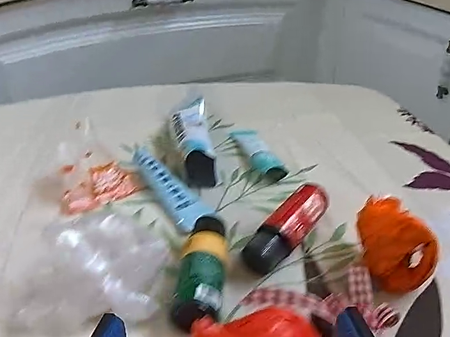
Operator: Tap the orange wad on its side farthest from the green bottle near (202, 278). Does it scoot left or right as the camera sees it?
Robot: left
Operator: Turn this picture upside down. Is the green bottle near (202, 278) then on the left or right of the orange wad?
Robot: right
